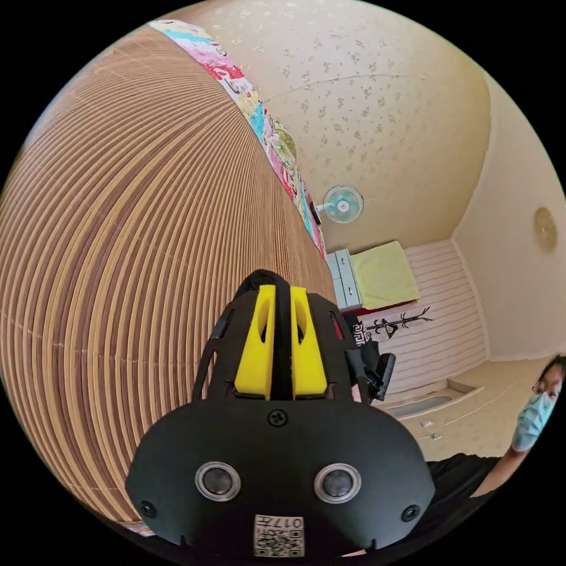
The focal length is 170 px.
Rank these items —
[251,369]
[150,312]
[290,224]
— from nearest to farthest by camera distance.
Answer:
[251,369], [150,312], [290,224]

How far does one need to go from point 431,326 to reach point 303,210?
2.72m

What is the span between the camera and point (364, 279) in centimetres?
247.6

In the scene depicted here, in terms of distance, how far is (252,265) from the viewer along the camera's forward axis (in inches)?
12.07

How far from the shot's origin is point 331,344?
0.259ft

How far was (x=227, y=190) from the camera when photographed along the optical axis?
0.27 m

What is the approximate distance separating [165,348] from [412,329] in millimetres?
3051

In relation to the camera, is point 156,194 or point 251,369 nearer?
point 251,369

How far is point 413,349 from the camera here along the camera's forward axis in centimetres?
210.8

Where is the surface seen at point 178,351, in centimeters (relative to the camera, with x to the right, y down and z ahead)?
(-9.9, 5.7, 12.8)

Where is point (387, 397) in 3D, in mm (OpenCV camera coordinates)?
(1660, 1777, 2080)

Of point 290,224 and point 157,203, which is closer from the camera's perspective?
point 157,203

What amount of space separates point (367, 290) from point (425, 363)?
160.4 centimetres

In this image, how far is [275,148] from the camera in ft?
2.59

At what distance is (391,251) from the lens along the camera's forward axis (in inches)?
94.56

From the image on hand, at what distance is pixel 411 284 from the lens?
2.16 metres

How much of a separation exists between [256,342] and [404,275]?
287.1 cm

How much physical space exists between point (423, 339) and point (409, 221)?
187.2 cm

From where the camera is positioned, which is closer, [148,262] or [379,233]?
[148,262]

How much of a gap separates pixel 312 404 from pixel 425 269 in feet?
11.20

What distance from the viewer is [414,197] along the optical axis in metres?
1.60

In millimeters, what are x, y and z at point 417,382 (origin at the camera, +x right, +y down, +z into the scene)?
(2109, 1501, 1926)

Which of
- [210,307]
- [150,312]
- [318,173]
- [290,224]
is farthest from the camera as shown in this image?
[318,173]
